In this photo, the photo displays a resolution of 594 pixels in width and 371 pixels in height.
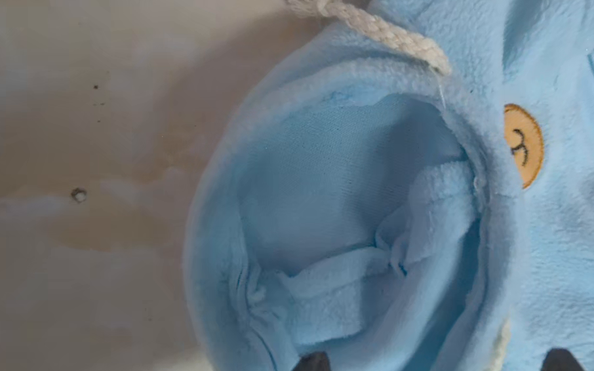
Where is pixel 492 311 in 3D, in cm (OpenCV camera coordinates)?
(5.5, 3.4, 11.9)

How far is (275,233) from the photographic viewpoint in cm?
14.7

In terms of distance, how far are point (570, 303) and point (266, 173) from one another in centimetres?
11.8

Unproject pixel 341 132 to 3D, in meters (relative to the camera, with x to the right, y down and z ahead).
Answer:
(0.014, -0.016, 0.139)

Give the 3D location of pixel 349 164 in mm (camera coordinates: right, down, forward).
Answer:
(17, -7, 142)

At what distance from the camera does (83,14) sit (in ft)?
0.458

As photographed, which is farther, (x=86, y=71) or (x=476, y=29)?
(x=86, y=71)

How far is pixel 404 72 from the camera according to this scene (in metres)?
0.109

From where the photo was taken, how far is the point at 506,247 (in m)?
0.114

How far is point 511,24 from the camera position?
0.400 feet

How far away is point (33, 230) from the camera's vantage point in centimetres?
14.5

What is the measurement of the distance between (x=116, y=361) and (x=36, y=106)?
0.069m

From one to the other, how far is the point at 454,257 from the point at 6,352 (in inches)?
4.72

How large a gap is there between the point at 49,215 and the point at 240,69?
2.40 inches

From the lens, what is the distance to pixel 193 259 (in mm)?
129

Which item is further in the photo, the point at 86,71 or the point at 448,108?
the point at 86,71

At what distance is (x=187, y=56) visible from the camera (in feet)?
0.468

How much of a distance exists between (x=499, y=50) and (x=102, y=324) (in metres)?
0.134

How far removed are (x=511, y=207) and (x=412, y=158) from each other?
3.4cm

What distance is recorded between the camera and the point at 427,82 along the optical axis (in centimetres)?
10.7

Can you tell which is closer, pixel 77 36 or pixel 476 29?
pixel 476 29
